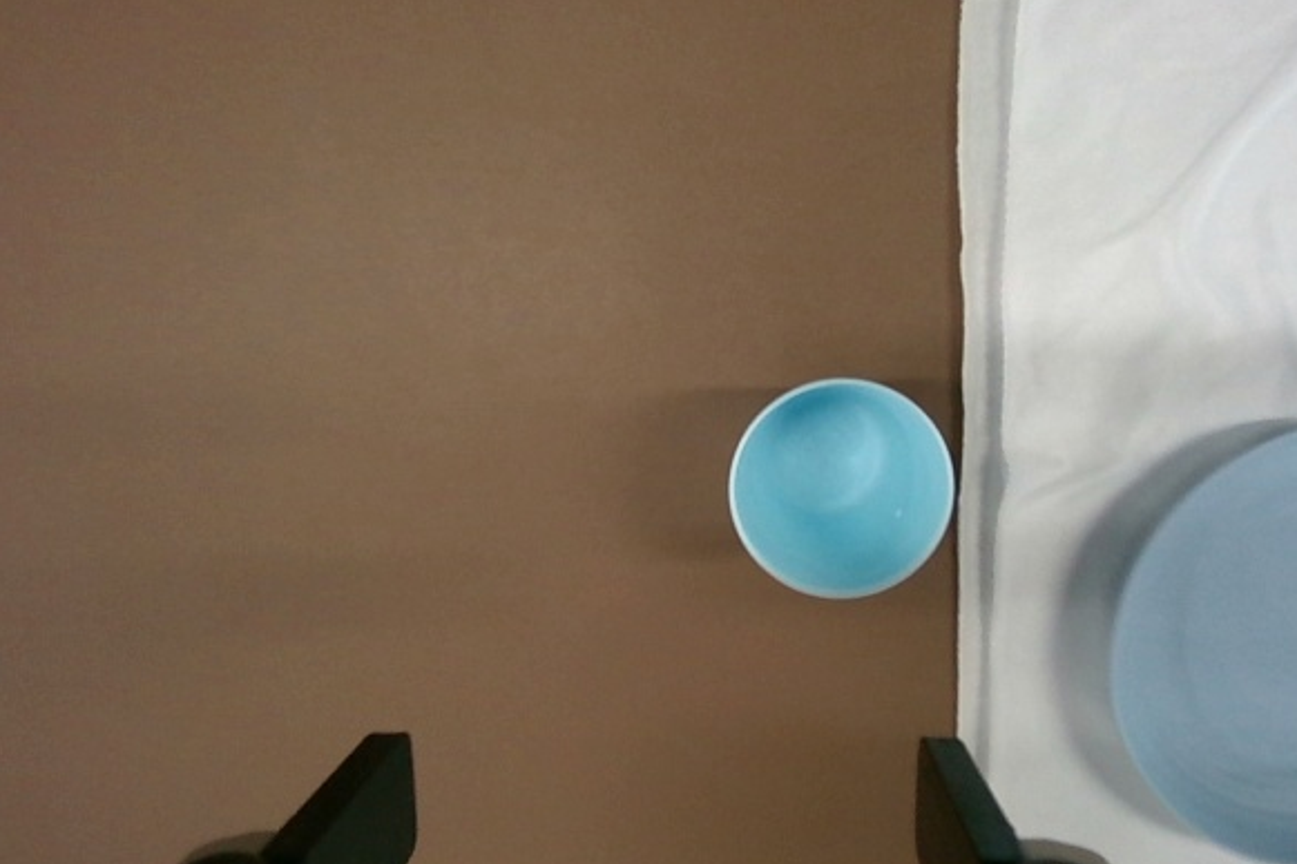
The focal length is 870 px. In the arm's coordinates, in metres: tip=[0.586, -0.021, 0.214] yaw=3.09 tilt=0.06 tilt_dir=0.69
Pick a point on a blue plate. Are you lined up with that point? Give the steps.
Blue plate: at (1271, 628)
Going straight down, the gripper lands at: (717, 537)
Error right in the image ≈ 0.240 m
Error up in the image ≈ -0.042 m
Image right, in the arm's axes = (cos(yaw), sin(yaw)) = (cos(3.09), sin(3.09)) = (-0.999, 0.052)
Image up, in the arm's axes = (-sin(yaw), cos(yaw)) = (-0.052, -0.999)
Move = error right * image right + error up * image up = 0.240 * (-0.999, 0.052) + (-0.042) * (-0.052, -0.999) = (-0.238, 0.054) m
New position = tip + move = (0.586, -0.021) + (-0.238, 0.054) = (0.348, 0.033) m
Distance to move = sqrt((-0.238)^2 + 0.054^2) = 0.244 m
Lined up (within 0.02 m)? 0.244 >= 0.02, so no
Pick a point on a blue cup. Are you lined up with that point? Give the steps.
Blue cup: at (842, 474)
Going straight down, the gripper lands at: (717, 537)
Error right in the image ≈ 0.055 m
Error up in the image ≈ 0.029 m
Image right, in the arm's axes = (cos(yaw), sin(yaw)) = (cos(3.09), sin(3.09)) = (-0.999, 0.052)
Image up, in the arm's axes = (-sin(yaw), cos(yaw)) = (-0.052, -0.999)
Move = error right * image right + error up * image up = 0.055 * (-0.999, 0.052) + 0.029 * (-0.052, -0.999) = (-0.056, -0.026) m
New position = tip + move = (0.586, -0.021) + (-0.056, -0.026) = (0.530, -0.047) m
Distance to move = sqrt((-0.056)^2 + (-0.026)^2) = 0.062 m
Lined up (within 0.02 m)? 0.062 >= 0.02, so no
